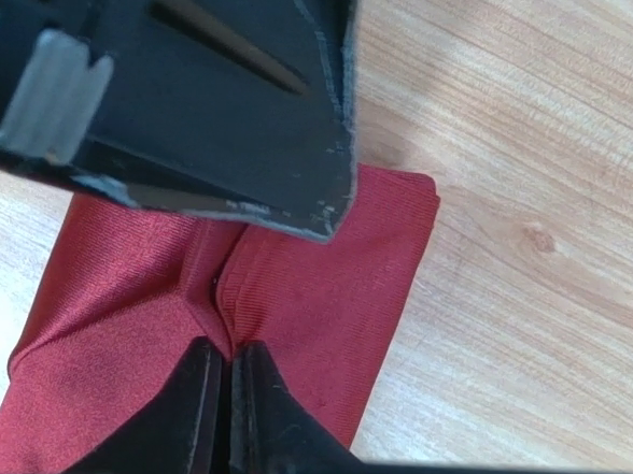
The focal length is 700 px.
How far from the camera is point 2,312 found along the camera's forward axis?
176mm

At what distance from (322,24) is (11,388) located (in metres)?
0.126

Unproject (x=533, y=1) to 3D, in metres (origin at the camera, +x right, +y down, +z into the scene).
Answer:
(0.055, -0.060, 0.191)

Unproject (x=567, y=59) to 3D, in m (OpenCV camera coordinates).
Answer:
(0.064, -0.045, 0.191)

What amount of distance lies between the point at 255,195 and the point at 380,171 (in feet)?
0.231

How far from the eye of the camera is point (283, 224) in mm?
127

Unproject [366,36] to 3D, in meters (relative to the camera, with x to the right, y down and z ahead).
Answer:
(0.012, -0.052, 0.187)

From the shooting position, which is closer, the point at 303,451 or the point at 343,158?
the point at 303,451

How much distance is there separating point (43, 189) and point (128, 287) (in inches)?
1.40

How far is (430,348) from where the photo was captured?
185 millimetres

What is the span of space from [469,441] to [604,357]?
0.135 ft

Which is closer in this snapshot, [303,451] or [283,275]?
[303,451]

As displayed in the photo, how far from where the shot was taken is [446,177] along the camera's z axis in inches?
7.38

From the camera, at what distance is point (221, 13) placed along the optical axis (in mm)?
94

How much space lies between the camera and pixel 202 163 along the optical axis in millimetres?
104

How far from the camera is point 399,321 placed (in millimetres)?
185

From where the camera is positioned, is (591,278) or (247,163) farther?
(591,278)

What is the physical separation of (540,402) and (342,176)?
0.092 metres

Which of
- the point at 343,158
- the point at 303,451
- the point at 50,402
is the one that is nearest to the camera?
the point at 303,451

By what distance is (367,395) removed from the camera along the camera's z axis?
0.598 feet

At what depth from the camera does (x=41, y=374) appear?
173 millimetres

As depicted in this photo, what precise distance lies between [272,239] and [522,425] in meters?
0.082

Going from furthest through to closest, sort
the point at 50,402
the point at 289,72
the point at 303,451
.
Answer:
the point at 50,402, the point at 289,72, the point at 303,451
